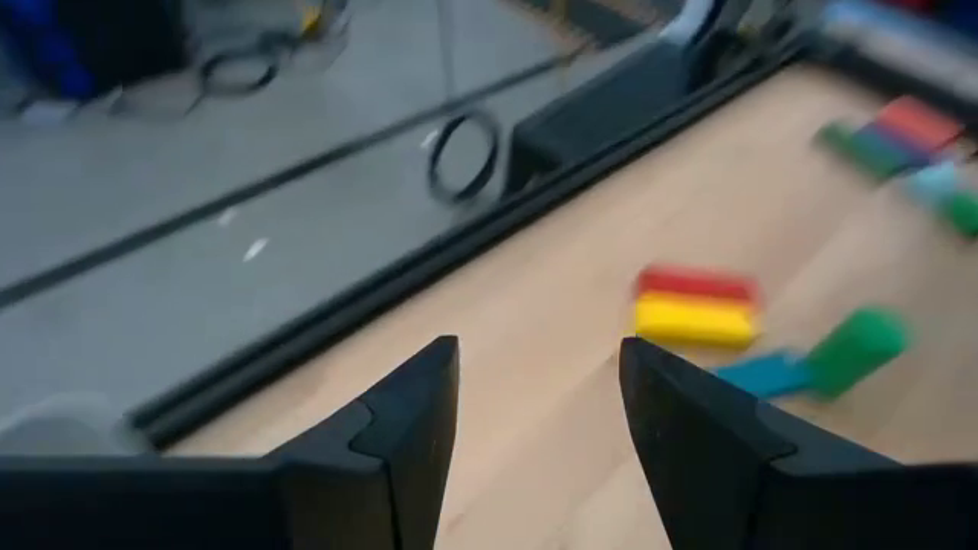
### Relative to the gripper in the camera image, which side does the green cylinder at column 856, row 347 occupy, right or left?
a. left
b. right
b.

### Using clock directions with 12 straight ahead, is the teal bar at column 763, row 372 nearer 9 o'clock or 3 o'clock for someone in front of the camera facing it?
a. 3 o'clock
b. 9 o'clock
b.

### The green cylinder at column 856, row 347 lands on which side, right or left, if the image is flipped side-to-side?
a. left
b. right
a.

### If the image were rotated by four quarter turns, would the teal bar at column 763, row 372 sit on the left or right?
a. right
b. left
a.

